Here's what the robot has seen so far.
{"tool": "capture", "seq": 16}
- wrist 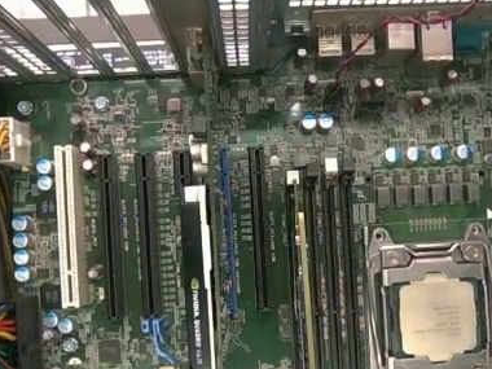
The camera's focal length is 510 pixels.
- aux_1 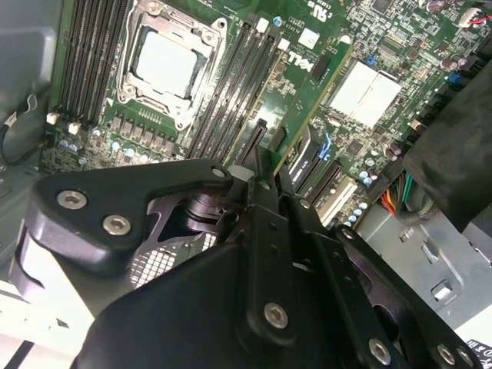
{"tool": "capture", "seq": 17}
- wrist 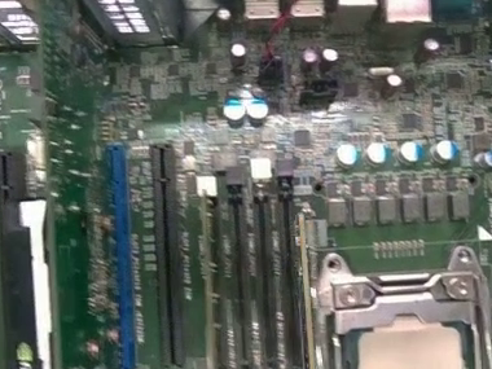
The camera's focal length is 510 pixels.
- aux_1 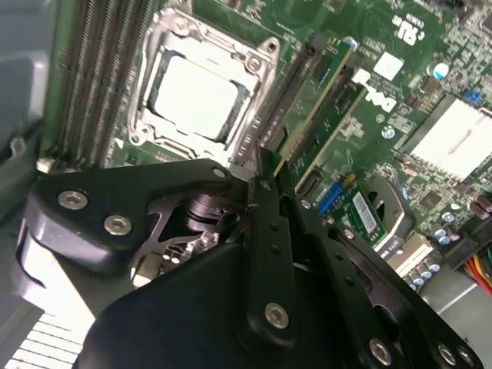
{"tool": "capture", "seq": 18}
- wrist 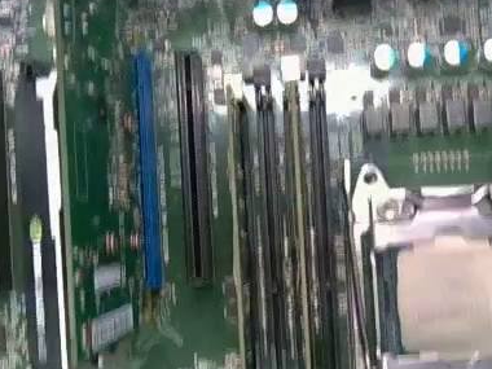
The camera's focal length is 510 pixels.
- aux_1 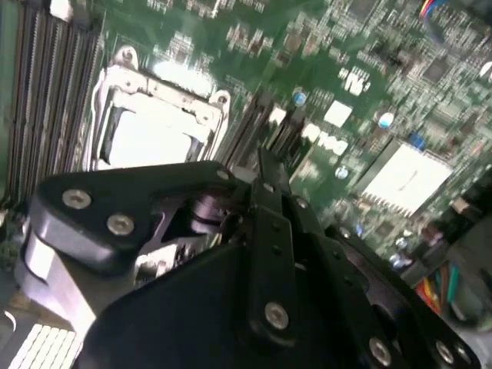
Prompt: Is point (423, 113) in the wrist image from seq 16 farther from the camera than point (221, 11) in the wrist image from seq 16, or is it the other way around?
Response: Point (423, 113) in the wrist image from seq 16

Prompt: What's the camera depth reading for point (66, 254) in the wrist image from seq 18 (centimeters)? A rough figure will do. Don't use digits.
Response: Fourteen centimetres

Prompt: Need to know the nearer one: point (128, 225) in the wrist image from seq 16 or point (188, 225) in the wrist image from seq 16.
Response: Point (188, 225) in the wrist image from seq 16

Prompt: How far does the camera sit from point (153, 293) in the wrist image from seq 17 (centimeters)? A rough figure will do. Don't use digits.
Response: Twenty-one centimetres

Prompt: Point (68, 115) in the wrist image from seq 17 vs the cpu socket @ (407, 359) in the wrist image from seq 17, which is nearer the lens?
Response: Point (68, 115) in the wrist image from seq 17

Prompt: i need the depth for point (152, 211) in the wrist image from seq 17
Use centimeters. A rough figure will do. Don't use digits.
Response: Twenty-two centimetres

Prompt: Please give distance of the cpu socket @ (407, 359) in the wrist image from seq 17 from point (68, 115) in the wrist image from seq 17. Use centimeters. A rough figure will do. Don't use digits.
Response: Sixteen centimetres

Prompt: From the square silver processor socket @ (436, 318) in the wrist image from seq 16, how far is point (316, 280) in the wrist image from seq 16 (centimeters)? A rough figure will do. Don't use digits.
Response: Seven centimetres

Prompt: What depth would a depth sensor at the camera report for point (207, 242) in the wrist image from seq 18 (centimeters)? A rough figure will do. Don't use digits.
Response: Twenty centimetres

